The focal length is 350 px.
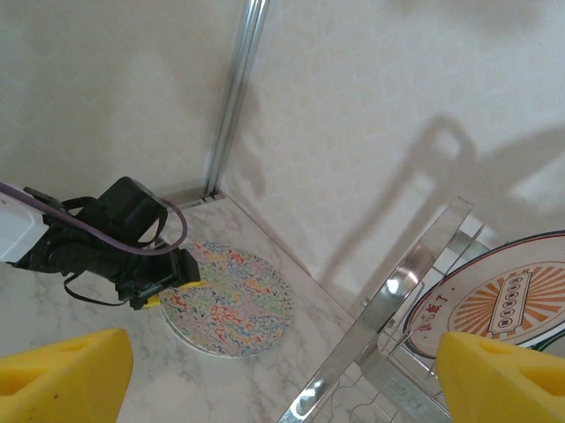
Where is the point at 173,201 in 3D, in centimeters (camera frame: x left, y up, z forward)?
(28.3, 3.4, 90.3)

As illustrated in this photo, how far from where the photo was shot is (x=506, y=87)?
443 millimetres

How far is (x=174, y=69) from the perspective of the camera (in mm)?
675

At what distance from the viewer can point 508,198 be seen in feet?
1.56

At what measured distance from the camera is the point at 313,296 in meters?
0.75

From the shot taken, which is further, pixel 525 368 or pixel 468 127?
pixel 468 127

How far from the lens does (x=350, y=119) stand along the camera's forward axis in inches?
24.31

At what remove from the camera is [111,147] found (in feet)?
2.25

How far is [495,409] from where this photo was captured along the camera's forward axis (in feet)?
0.23

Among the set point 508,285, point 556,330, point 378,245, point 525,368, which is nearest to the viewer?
point 525,368

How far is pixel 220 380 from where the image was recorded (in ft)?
1.81

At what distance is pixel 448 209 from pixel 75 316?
1.871 ft

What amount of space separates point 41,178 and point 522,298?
737mm

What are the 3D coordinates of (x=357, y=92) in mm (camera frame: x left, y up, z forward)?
(-130, 209, 594)

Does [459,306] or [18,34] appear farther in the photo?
[18,34]

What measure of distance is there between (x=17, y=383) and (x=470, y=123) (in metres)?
0.55

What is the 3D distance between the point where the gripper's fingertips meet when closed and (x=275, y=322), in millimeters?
580

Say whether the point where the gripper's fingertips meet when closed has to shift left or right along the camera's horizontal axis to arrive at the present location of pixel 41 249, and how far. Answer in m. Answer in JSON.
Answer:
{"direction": "left", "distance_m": 0.234}

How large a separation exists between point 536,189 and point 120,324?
64.9 centimetres

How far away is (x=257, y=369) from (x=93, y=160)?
0.50 meters

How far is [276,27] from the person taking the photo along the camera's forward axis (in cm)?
68.3

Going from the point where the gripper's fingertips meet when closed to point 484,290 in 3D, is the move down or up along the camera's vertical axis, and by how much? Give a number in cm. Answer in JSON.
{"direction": "down", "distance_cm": 3.9}

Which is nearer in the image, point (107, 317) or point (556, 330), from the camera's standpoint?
point (556, 330)

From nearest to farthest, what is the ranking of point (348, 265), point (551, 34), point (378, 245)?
point (551, 34) → point (378, 245) → point (348, 265)

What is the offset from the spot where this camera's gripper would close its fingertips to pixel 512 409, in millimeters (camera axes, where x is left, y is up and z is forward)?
(-42, -1, -29)

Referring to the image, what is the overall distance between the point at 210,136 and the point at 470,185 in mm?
593

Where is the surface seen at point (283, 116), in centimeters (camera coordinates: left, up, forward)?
(-0.3, 20.5, 72.8)
